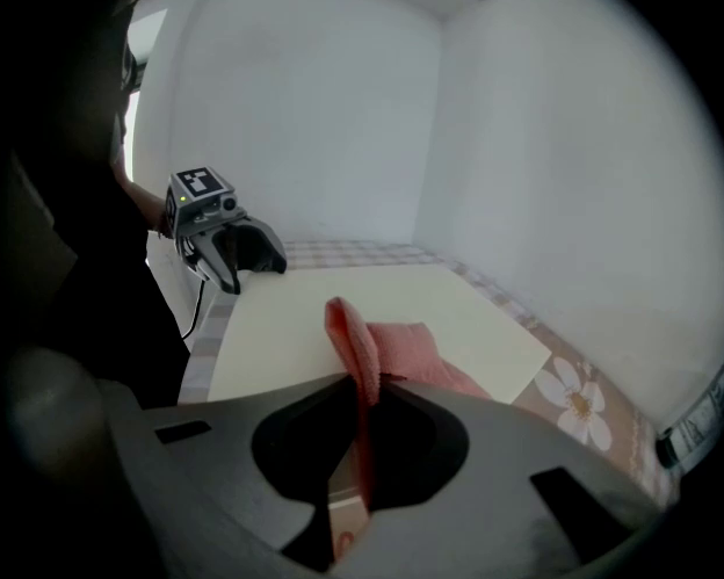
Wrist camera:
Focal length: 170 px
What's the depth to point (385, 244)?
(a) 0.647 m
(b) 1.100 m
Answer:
a
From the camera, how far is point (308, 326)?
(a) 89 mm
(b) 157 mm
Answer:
b
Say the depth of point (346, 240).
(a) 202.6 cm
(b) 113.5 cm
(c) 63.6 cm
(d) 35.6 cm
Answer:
c
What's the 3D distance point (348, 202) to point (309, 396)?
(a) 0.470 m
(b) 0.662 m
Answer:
b
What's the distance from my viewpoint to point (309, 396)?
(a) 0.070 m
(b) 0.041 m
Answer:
a
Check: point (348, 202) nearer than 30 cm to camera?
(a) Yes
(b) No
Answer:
b
